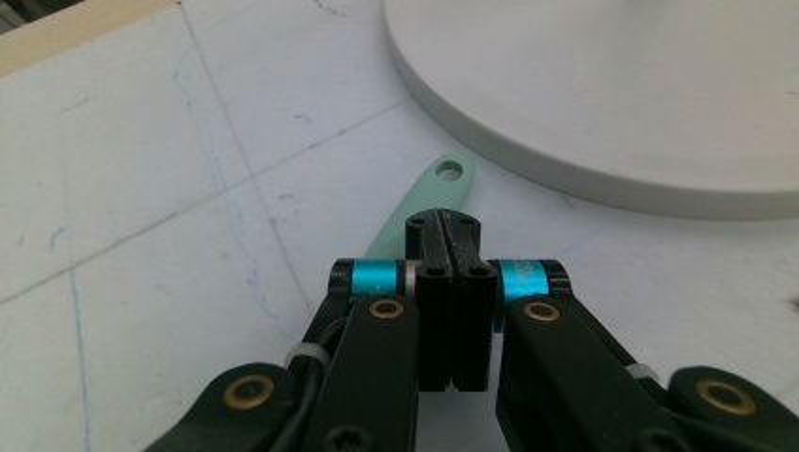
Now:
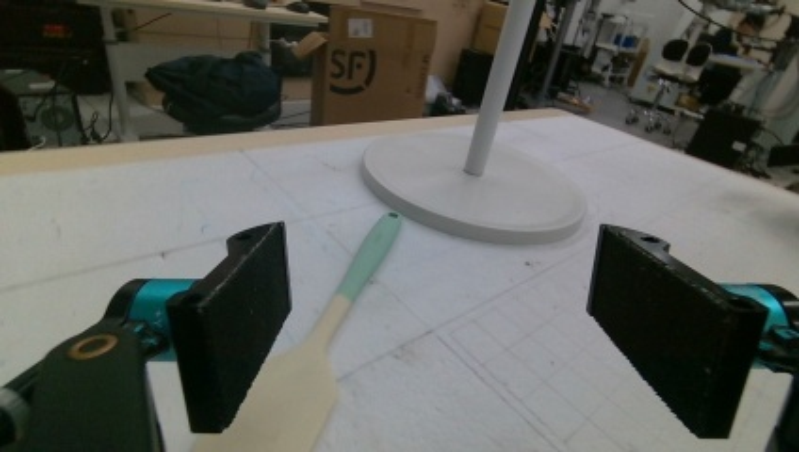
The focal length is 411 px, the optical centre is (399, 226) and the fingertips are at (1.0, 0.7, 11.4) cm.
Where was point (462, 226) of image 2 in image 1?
[601, 184]
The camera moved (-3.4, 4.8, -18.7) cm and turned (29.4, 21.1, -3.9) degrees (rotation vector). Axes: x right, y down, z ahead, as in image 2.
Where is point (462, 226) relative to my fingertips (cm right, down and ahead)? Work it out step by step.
Same point in image 1: (601, 184)
Lens distortion: small
Corrected for the turn = (601, 184) rotated by (-29.4, -21.1, 3.9) degrees = (437, 409)
Parallax in y = 409 − 226 = 183 px
Pixels from centre = 409 − 226 = 183 px
Depth = (focal length × move down − pixels from centre × move ahead) / parallax = (411 × 4.8 − 183 × (-18.7)) / 183 = (1972.8 − (-3422.1)) / 183 = 5394.9 / 183 = 29.5 cm
Right of the camera = (x − centre x) × depth / focal length = (462 − 399) × 29.5 / 411 = 4.5 cm
Down from the camera = (y − centre y) × depth / focal length = (226 − 226) × 29.5 / 411 = 0.0 cm
From the fingertips = (right, down, depth) − fingertips = (4.5, 0.0, 29.5) − (1.0, 0.7, 11.4) = (3.5, -0.7, 18.1) cm
Between the fingers? no
